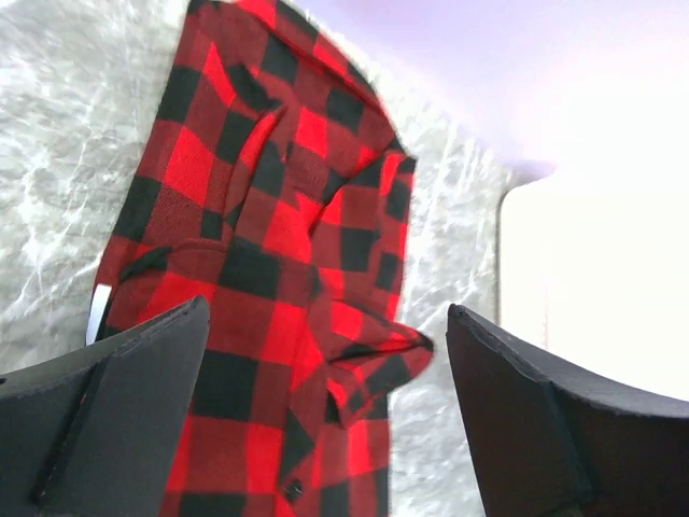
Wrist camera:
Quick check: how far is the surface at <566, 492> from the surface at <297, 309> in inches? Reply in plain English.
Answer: Straight-line distance, the surface at <566, 492> to the surface at <297, 309>: 8.9 inches.
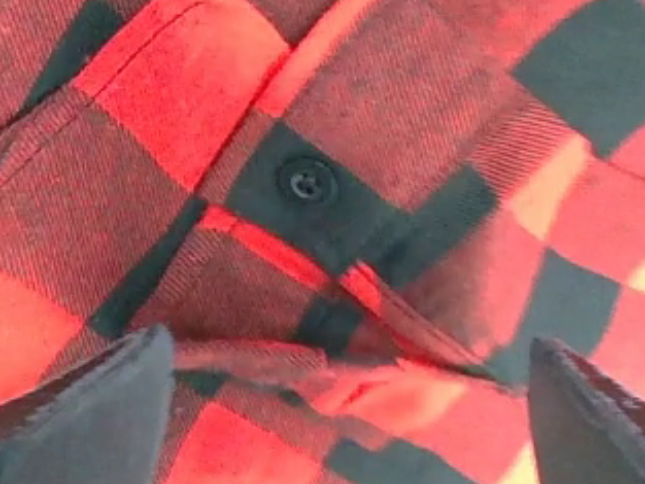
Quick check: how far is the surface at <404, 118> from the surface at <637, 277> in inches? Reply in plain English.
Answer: Straight-line distance, the surface at <404, 118> to the surface at <637, 277>: 3.6 inches.
